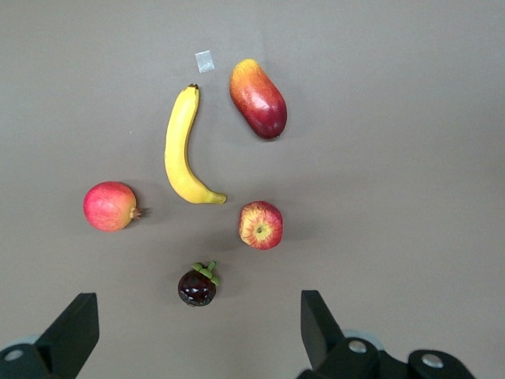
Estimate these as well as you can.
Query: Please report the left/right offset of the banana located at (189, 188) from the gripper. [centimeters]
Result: Roughly 4.2 centimeters left.
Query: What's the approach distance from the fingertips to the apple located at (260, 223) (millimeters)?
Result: 335 millimeters or so.
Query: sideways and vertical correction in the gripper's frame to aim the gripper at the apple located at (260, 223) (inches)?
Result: It's 2.5 inches right and 1.8 inches down.
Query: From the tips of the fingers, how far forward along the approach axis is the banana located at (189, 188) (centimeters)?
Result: Still 36.7 centimeters.
